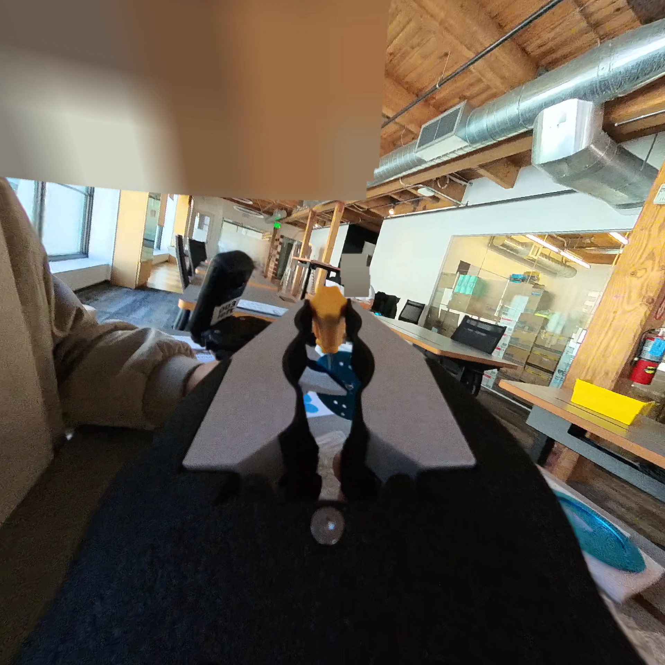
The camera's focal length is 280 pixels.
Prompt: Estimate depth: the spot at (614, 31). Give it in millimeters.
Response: Roughly 2227 mm.

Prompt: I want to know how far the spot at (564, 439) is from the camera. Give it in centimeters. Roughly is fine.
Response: About 106 cm from the camera.

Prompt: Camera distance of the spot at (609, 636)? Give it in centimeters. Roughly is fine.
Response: It's roughly 4 cm from the lens.

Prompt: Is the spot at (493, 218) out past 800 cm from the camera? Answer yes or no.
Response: no

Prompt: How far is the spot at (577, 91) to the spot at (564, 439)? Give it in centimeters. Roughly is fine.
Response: It comes to 258 cm.

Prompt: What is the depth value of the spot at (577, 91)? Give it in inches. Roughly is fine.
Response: I'd say 81 in.

